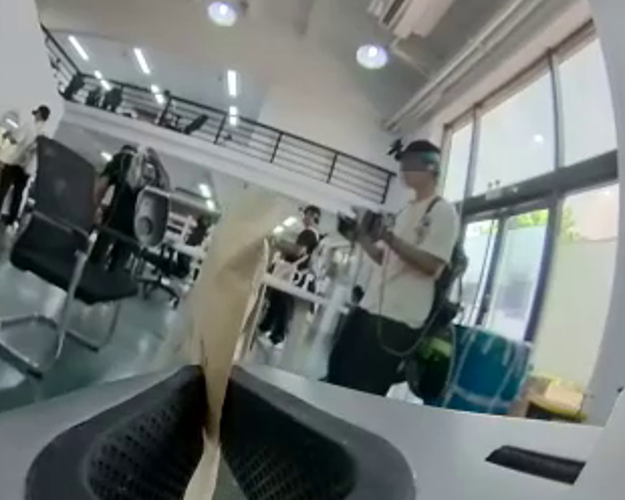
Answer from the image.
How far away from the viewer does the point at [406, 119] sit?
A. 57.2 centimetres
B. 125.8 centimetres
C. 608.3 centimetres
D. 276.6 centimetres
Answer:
C
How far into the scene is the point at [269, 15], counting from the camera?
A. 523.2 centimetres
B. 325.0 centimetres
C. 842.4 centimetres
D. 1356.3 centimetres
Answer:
A
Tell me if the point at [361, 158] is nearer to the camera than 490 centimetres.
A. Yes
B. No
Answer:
B
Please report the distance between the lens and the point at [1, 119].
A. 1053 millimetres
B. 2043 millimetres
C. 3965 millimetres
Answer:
B
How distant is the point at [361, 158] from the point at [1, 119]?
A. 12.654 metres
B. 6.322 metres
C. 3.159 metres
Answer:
B
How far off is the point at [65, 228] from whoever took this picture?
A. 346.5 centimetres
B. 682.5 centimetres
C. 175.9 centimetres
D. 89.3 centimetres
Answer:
D
